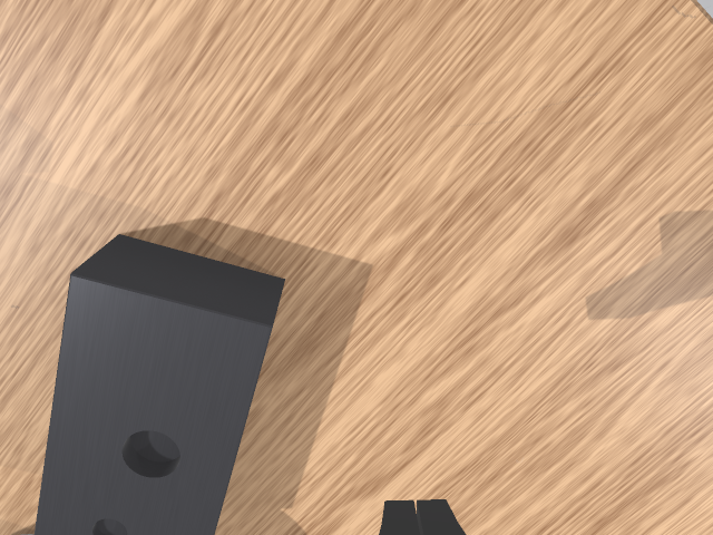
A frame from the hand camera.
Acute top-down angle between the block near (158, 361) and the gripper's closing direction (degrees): 71
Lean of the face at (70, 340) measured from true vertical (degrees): 90
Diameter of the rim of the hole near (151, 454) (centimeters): 1.9
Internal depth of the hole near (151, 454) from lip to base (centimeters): 0.8
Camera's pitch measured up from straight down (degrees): 21
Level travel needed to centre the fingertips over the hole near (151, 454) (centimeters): 8.2
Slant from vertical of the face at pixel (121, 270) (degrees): 0
